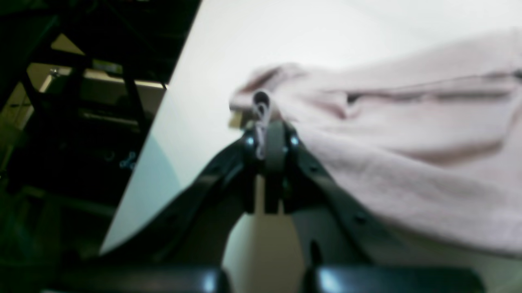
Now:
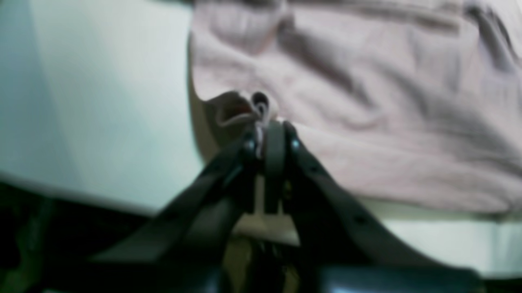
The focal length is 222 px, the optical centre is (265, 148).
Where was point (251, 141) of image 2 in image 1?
on the gripper
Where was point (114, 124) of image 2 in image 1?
[233, 257]
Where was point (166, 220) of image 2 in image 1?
on the gripper
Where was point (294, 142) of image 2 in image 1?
on the gripper
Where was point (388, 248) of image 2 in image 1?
on the gripper
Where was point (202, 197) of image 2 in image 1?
on the gripper
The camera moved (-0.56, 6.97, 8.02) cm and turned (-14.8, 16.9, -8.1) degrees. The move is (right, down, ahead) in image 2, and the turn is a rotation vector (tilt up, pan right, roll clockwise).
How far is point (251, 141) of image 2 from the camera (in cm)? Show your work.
In image 1: it moves with the camera, so can't triangulate
Depth ≈ 10.3 cm
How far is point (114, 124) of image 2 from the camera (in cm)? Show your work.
In image 1: (233, 257)
Lens distortion: small
With the camera's turn undone = (233, 257) rotated by (14.8, -16.9, 8.1) degrees = (155, 189)
Shift in y = 189 − 124 = 65 px
Pixels from centre = 189 − 148 = 41 px
Depth = (focal length × move down − pixels from centre × move ahead) / shift = (222 × 6.97 − 41 × 8.02) / 65 = (1547.34 − 328.82) / 65 = 1218.52 / 65 = 18.7 cm
